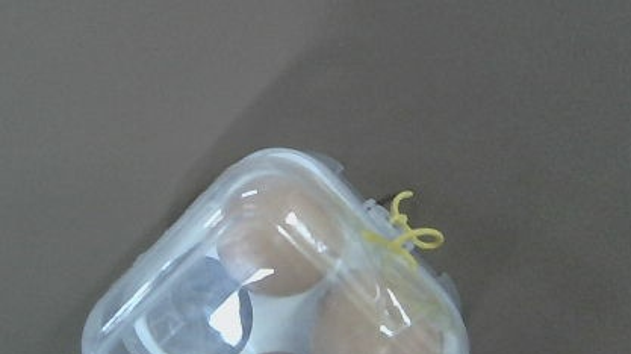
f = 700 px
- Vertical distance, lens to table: 10.5 in
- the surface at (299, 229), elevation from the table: 2.1 in
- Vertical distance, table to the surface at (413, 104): 0.0 in
